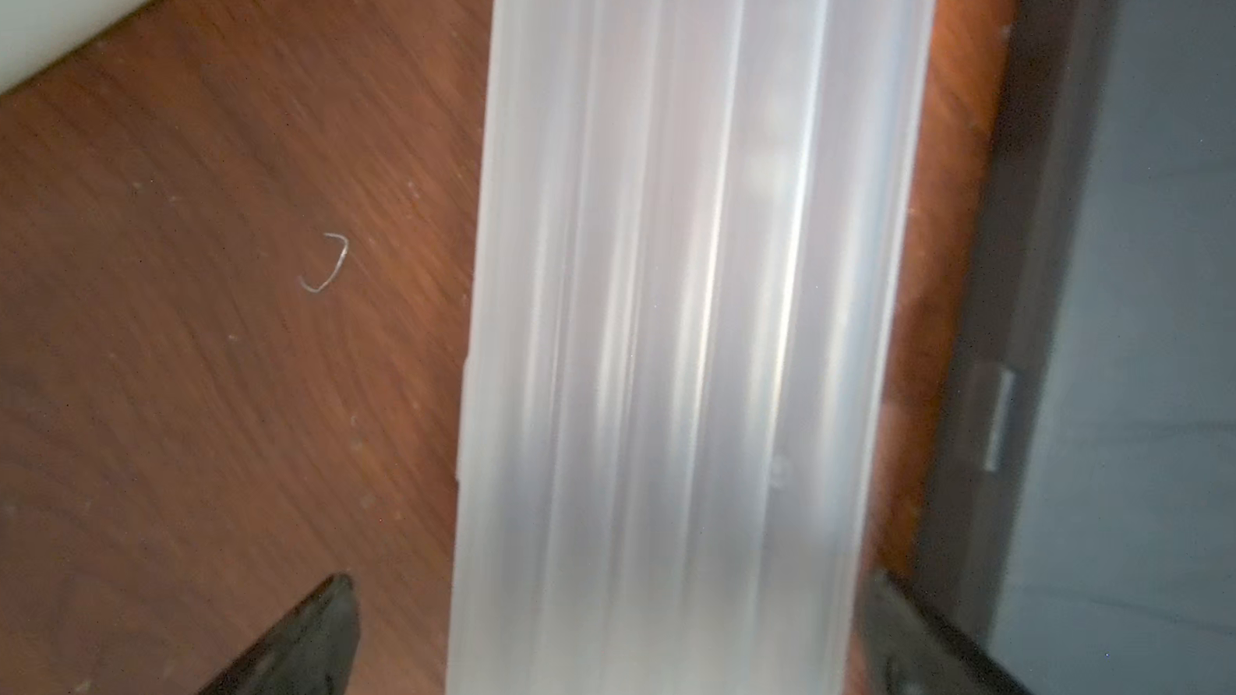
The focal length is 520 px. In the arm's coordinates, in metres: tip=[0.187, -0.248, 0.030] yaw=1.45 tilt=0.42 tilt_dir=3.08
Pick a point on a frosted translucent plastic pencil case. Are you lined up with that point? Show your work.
Frosted translucent plastic pencil case: pixel (685, 214)
Spot straight below the gripper: (616, 526)
Gap right in the picture ≈ 0.015 m
Gap up in the picture ≈ 0.064 m
Picture right, in the arm's axes = (cos(yaw), sin(yaw)) = (cos(1.45), sin(1.45)) = (0.121, 0.993)
Picture up, in the arm's axes = (-sin(yaw), cos(yaw)) = (-0.993, 0.121)
Move = gap right * picture right + gap up * picture up = 0.015 * (0.121, 0.993) + 0.064 * (-0.993, 0.121) = (-0.062, 0.023) m
New position = tip + move = (0.187, -0.248) + (-0.062, 0.023) = (0.125, -0.225) m
Length of the move = sqrt((-0.062)^2 + 0.023^2) = 0.066 m
Lined up (within 0.02 m)? 0.066 >= 0.02, so no
